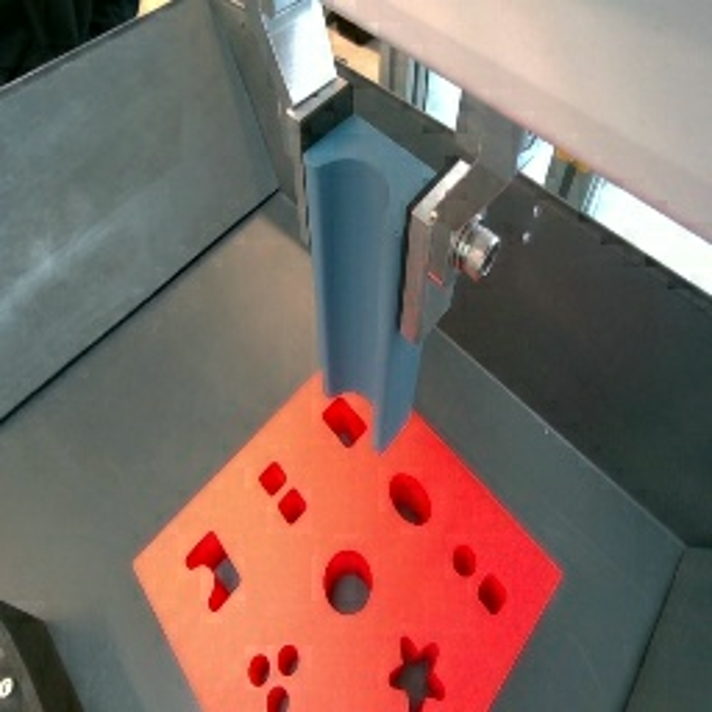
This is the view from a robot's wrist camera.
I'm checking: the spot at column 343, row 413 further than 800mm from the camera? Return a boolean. false
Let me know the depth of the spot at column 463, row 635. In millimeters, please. 296mm
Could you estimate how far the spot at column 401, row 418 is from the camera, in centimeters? 18.0cm
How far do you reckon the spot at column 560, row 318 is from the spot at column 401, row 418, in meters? 0.232m
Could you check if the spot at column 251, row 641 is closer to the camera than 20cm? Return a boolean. false
